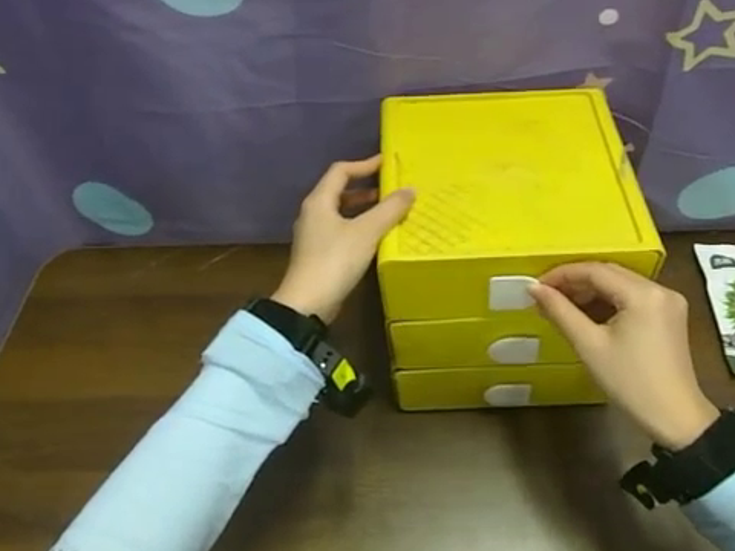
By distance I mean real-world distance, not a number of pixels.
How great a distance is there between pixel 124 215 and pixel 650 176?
21.15 inches

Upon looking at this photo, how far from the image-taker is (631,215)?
47.9 cm

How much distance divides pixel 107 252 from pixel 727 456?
0.651 m

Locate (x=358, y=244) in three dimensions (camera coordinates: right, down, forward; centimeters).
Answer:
(-0.6, -2.3, 47.3)

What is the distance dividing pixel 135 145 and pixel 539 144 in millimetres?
383

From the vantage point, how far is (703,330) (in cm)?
66.1

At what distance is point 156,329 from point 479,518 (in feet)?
1.203

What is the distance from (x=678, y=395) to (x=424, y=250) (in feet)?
0.604

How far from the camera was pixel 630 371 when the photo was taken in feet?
1.361

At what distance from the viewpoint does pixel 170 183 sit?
0.724 meters

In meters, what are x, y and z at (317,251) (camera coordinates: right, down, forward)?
(-0.032, -0.017, 0.470)

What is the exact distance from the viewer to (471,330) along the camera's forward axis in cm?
54.2

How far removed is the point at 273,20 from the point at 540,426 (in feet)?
1.406

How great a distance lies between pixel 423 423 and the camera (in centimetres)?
62.4

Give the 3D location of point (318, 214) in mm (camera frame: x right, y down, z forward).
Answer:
(-32, -46, 489)

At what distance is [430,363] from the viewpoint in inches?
22.43

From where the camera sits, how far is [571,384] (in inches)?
22.17

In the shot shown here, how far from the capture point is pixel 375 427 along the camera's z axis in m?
0.624
